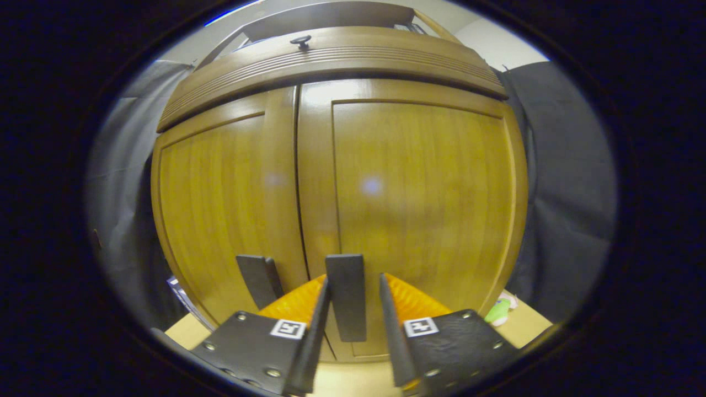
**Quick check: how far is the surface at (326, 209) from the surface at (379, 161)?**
approx. 0.068 m

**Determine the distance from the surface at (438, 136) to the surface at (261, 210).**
approx. 0.194 m

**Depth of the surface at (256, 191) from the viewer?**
approx. 0.155 m

